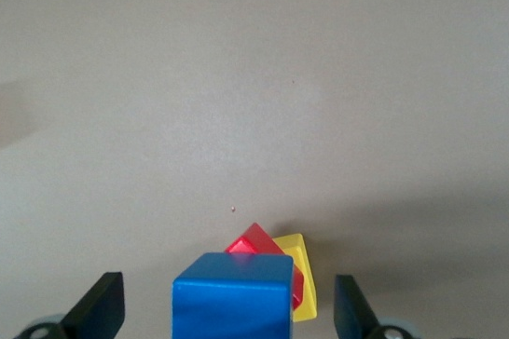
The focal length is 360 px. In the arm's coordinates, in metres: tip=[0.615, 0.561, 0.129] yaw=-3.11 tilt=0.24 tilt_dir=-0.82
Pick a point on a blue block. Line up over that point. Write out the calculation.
Blue block: pixel (230, 298)
Where the gripper would land: (233, 284)
Offset right in the image ≈ 0.003 m
Offset up in the image ≈ 0.001 m
Image right, in the arm's axes = (cos(yaw), sin(yaw)) = (cos(-3.11), sin(-3.11)) = (-1.000, -0.032)
Image up, in the arm's axes = (-sin(yaw), cos(yaw)) = (0.032, -1.000)
Move = offset right × image right + offset up × image up = 0.003 × (-1.000, -0.032) + 0.001 × (0.032, -1.000) = (-0.003, -0.001) m
New position = tip + move = (0.615, 0.561) + (-0.003, -0.001) = (0.612, 0.560) m
Length of the move = √((-0.003)² + (-0.001)²) = 0.003 m
Lined up already (within 0.02 m)? 0.003 < 0.02, so yes
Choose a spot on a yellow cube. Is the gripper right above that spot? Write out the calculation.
Yellow cube: pixel (290, 244)
Where the gripper would land: (233, 284)
Offset right in the image ≈ 0.019 m
Offset up in the image ≈ -0.001 m
Image right, in the arm's axes = (cos(yaw), sin(yaw)) = (cos(-3.11), sin(-3.11)) = (-1.000, -0.032)
Image up, in the arm's axes = (-sin(yaw), cos(yaw)) = (0.032, -1.000)
Move = offset right × image right + offset up × image up = 0.019 × (-1.000, -0.032) + (-0.001) × (0.032, -1.000) = (-0.019, 0.000) m
New position = tip + move = (0.615, 0.561) + (-0.019, 0.000) = (0.596, 0.561) m
Length of the move = √((-0.019)² + 0.000²) = 0.019 m
Lined up (within 0.02 m)? 0.019 < 0.02, so yes
